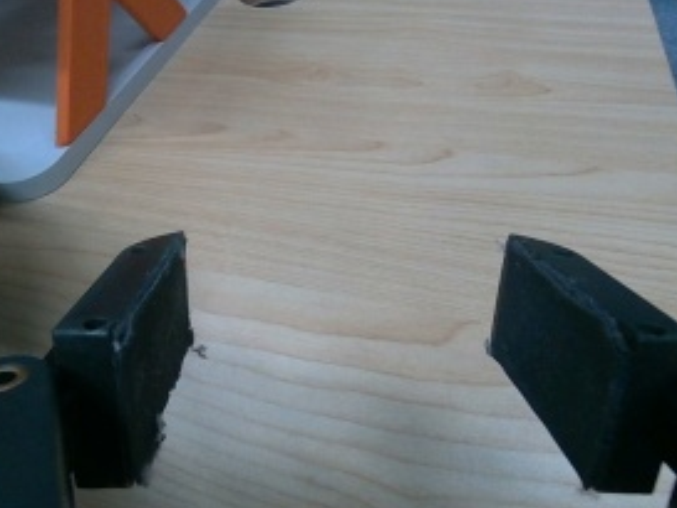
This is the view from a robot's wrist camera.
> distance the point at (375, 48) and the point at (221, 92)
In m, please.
Roughly 0.101 m.
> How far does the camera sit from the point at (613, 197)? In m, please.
Roughly 0.246 m.
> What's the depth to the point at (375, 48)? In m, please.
Roughly 0.336 m.
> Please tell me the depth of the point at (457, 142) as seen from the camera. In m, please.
Roughly 0.272 m.
